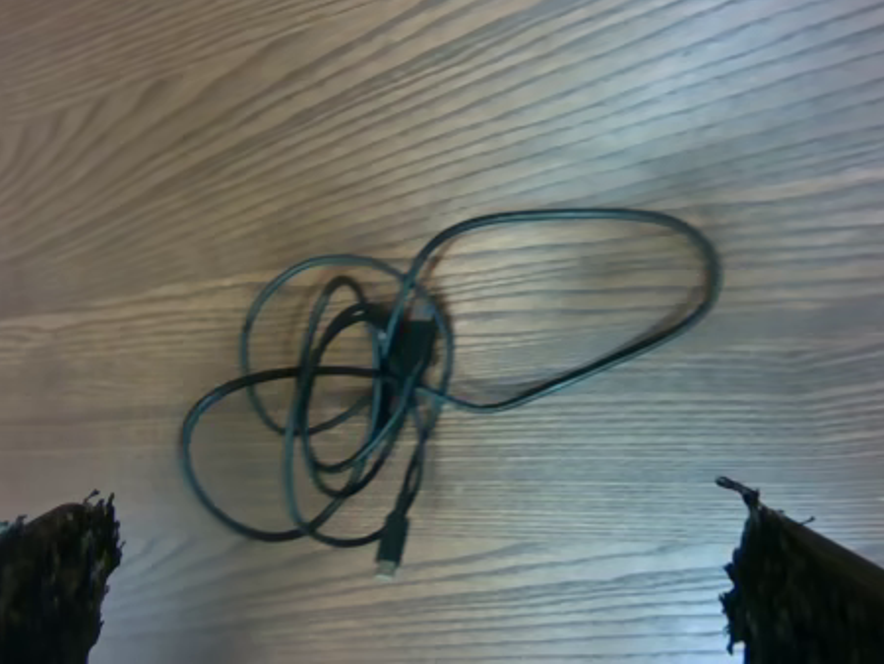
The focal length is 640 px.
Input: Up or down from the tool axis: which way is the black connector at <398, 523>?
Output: down
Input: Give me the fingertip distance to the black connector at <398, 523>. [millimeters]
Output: 253
